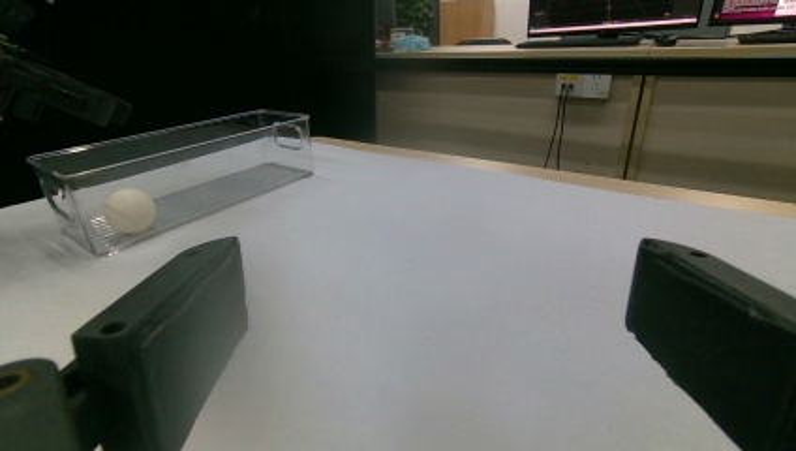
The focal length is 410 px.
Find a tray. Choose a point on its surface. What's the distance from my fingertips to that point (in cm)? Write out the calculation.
Where the fingertips would meet: pixel (429, 249), depth ~ 11.2 cm
Tray: pixel (214, 153), depth ~ 40.4 cm
Forward = object depth - fingertip depth = 40.4 - 11.2 = 29.2 cm
Right of the fingertips ~ -19.0 cm
Down from the fingertips ~ -7.8 cm
Distance = sqrt(forward**2 + right**2 + down**2) = sqrt(29.2**2 + (-19.0)**2 + (-7.8)**2) = 35.7 cm
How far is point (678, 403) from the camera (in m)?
0.187
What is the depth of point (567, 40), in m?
1.546
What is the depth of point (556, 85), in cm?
149.6
